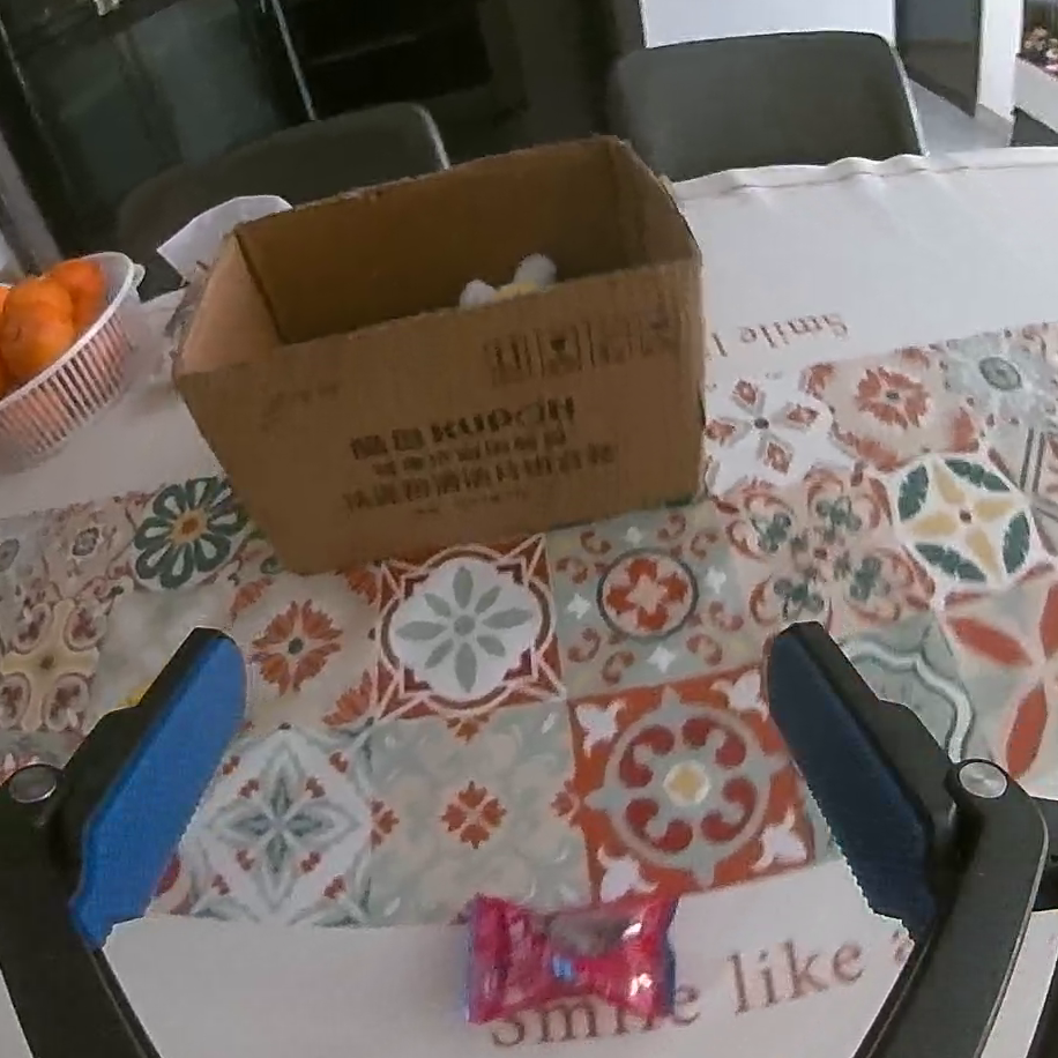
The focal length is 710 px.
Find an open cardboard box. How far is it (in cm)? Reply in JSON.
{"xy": [457, 401], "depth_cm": 31.0}
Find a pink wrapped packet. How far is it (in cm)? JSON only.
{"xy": [570, 958], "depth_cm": 20.4}
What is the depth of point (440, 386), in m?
0.30
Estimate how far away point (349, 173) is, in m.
0.66
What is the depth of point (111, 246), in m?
1.61
